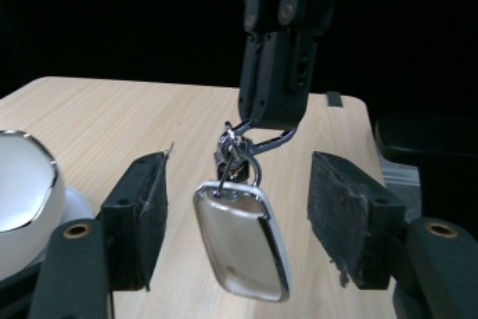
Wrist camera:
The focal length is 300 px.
<question>Wider than 2 centimetres? I mean the shiny silver tag.</question>
<answer>yes</answer>
<question>I'd like the distance from the camera to the shiny silver tag. In cm, please. A rough figure will do.</question>
<answer>around 13 centimetres</answer>
